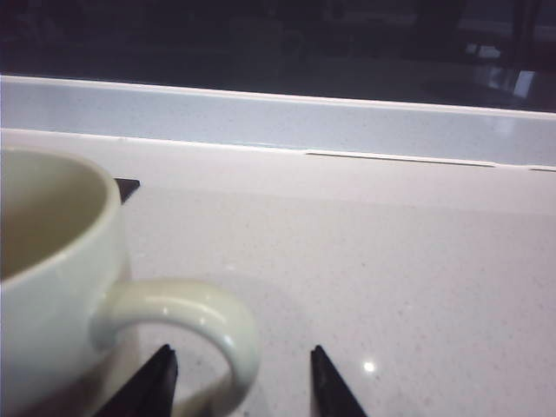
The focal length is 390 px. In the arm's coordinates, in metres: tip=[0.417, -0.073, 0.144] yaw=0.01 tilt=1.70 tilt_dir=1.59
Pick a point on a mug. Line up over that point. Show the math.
Mug: pixel (70, 297)
Spot straight below the gripper: (246, 361)
Offset right in the image ≈ -0.036 m
Offset up in the image ≈ -0.006 m, ignoring height (the point only appears above the landing spot because of the viewpoint)
Image right, in the arm's axes = (cos(yaw), sin(yaw)) = (cos(0.01), sin(0.01)) = (1.000, 0.010)
Image up, in the arm's axes = (-sin(yaw), cos(yaw)) = (-0.010, 1.000)
Move = offset right * image right + offset up * image up = -0.036 * (1.000, 0.010) + (-0.006) * (-0.010, 1.000) = (-0.036, -0.006) m
Goal = tip + move = (0.417, -0.073) + (-0.036, -0.006) = (0.381, -0.079) m
Distance to move = sqrt((-0.036)^2 + (-0.006)^2) = 0.036 m
Lined up before moving (within 0.02 m)? 0.036 >= 0.02, so no
